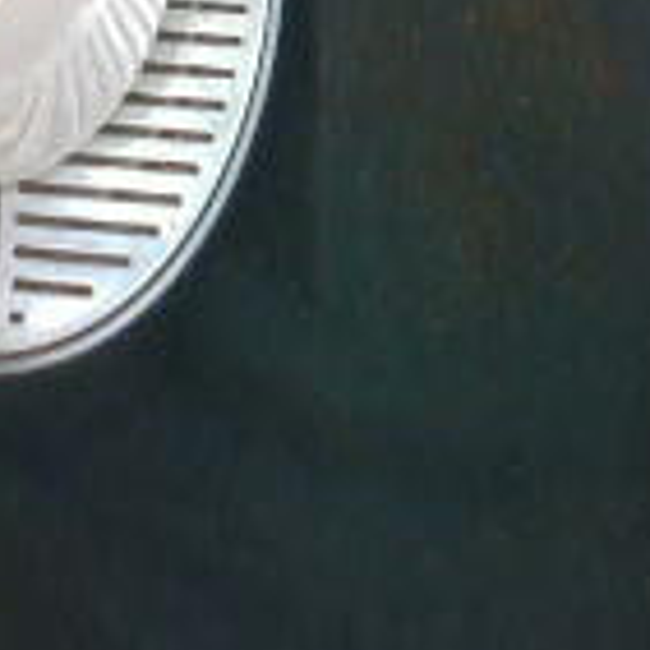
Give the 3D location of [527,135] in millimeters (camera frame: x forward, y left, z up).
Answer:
(315, -57, 36)

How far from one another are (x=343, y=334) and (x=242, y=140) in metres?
0.049

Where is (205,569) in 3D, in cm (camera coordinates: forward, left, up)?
(31.8, 3.3, -4.5)

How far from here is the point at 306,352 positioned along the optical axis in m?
0.318

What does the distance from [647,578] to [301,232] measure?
0.116 m

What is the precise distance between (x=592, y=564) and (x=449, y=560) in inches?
1.57

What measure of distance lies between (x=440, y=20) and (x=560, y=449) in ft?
0.286

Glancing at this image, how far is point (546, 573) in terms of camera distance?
31.4 cm

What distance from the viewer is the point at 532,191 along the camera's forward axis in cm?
31.5

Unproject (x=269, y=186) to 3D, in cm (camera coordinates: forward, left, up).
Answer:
(31.8, 1.5, 2.6)

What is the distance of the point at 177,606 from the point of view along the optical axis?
1.045ft

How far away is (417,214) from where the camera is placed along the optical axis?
31.6 cm

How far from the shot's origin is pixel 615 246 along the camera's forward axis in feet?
1.028

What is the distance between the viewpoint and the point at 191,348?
0.319m

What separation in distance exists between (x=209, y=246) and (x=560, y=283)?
9.9 cm

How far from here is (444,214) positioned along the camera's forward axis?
1.037 feet

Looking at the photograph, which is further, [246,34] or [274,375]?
[274,375]

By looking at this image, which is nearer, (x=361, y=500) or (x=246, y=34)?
(x=246, y=34)

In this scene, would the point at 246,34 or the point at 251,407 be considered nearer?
the point at 246,34

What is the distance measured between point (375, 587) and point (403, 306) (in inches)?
2.08

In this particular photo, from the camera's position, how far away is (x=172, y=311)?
0.318 meters
